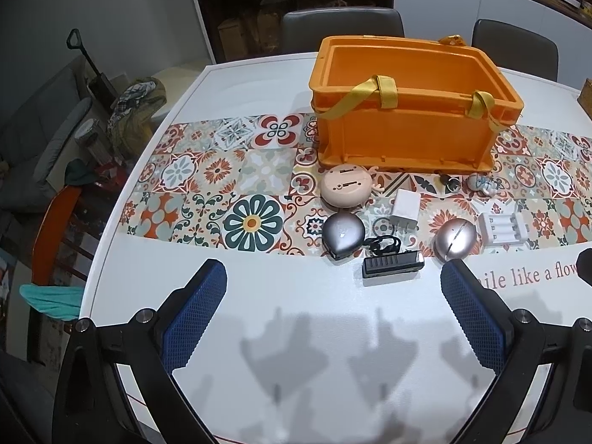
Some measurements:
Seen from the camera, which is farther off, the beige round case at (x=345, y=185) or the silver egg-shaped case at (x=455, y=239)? the beige round case
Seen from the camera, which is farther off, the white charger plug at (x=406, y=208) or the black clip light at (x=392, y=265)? the white charger plug
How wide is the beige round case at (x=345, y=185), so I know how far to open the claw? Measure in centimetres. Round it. 7 centimetres
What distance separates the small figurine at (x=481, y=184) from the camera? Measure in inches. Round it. 14 inches
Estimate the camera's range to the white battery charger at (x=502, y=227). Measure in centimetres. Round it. 32 centimetres
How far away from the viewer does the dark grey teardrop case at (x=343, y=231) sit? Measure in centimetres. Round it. 31 centimetres
